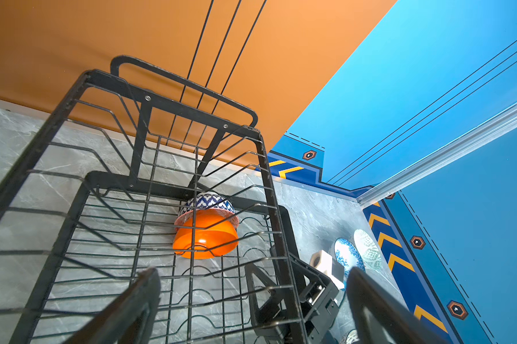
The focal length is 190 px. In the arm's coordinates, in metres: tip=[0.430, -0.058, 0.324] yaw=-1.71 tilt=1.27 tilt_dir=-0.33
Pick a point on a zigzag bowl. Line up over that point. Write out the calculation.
Zigzag bowl: at (208, 202)
Where the gripper would land: (145, 335)
Error right in the image ≈ 0.026 m
Error up in the image ≈ 0.162 m
Image right, in the arm's axes = (cos(yaw), sin(yaw)) = (cos(-1.71), sin(-1.71)) = (-0.139, -0.990)
Image up, in the arm's axes = (-sin(yaw), cos(yaw)) = (0.990, -0.139)
Move = error right × image right + error up × image up = 0.026 × (-0.139, -0.990) + 0.162 × (0.990, -0.139) = (0.157, -0.048) m
Target = tip + move = (0.430, -0.058) + (0.157, -0.048) = (0.587, -0.106) m
Length of the move = √(0.157² + (-0.048)²) = 0.164 m
Lined up to begin with (within 0.02 m)? 0.164 ≥ 0.02, so no
